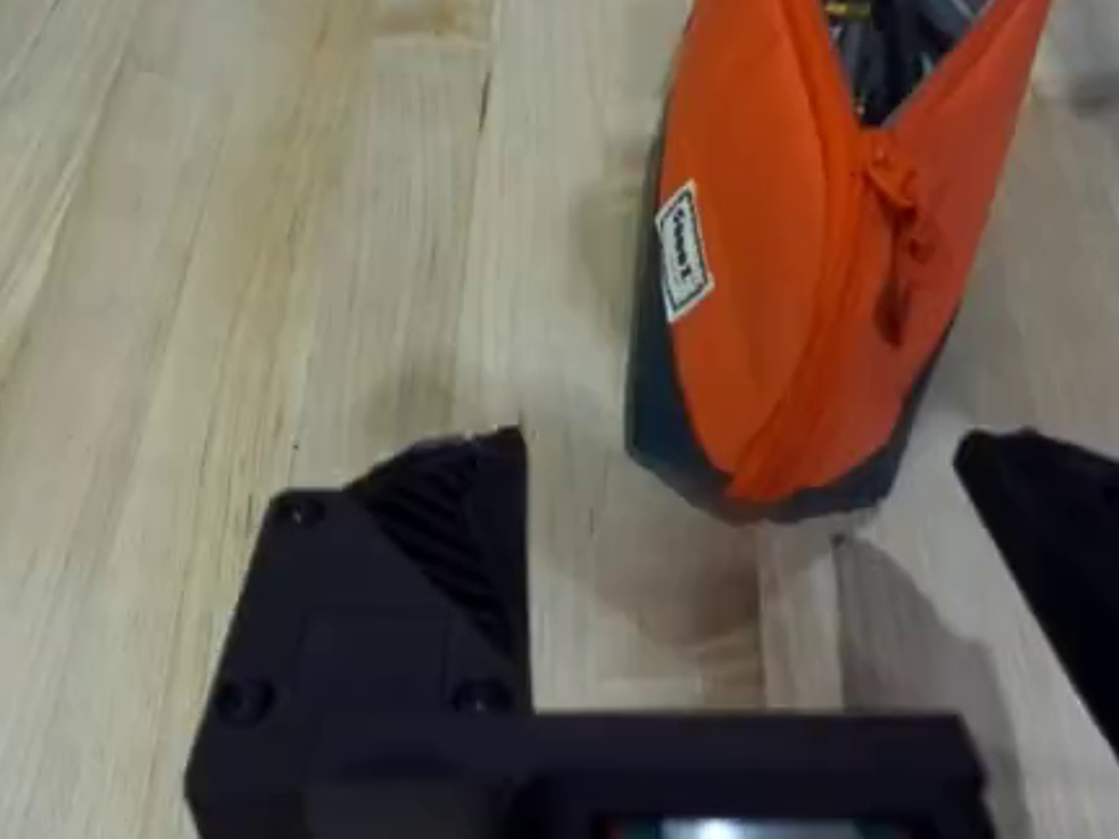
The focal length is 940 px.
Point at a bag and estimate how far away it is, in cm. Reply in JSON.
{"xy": [845, 91], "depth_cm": 22.1}
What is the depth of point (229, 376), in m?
0.292
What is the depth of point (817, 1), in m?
0.232
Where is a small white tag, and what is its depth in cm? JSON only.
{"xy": [685, 268], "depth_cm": 26.6}
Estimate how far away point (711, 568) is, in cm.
26.7
